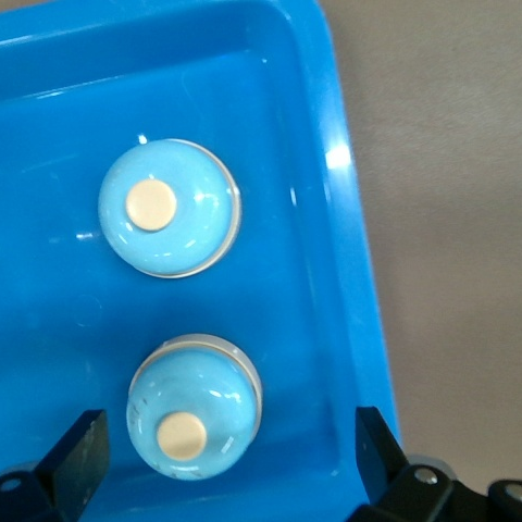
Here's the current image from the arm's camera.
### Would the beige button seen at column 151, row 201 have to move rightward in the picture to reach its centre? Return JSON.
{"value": "yes"}

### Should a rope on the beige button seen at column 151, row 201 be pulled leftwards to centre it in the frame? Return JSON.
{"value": "no"}

